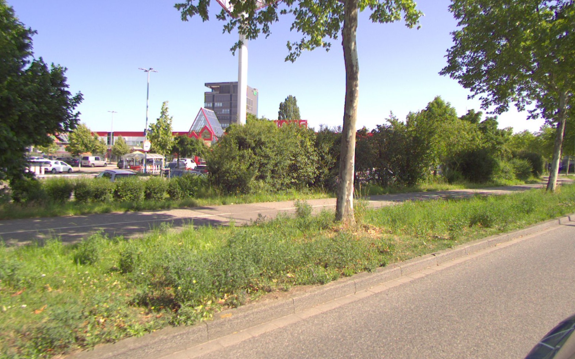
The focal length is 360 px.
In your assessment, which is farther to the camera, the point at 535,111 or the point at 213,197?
the point at 535,111

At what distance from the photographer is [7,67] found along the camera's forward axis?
27.8ft

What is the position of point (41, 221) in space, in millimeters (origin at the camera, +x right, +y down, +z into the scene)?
(-5669, 934, 7983)

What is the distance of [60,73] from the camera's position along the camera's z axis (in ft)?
37.5

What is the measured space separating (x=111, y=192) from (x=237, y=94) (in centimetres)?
2344

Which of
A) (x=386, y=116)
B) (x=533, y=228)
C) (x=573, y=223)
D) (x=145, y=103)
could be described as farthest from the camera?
(x=145, y=103)

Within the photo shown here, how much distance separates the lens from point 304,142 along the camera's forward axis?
1652cm

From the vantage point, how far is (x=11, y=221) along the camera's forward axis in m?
7.89

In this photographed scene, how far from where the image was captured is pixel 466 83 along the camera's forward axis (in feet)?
61.5

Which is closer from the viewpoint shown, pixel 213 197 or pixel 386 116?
pixel 213 197

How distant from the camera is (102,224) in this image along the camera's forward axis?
7795 mm

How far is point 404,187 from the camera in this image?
22644 millimetres

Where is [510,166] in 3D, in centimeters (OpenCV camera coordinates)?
(2152, -127, 3716)

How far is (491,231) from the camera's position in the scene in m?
7.75

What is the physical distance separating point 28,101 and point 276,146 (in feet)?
28.5

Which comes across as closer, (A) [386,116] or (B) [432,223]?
(B) [432,223]

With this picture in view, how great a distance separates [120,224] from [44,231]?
1482mm

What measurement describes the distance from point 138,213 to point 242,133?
593 cm

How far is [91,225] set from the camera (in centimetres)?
775

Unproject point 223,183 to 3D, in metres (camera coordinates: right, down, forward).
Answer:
(-2.49, 0.13, 13.94)

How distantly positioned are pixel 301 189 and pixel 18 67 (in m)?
11.2

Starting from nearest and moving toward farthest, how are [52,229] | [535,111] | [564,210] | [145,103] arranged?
1. [52,229]
2. [564,210]
3. [535,111]
4. [145,103]

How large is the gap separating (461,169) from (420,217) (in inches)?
1089
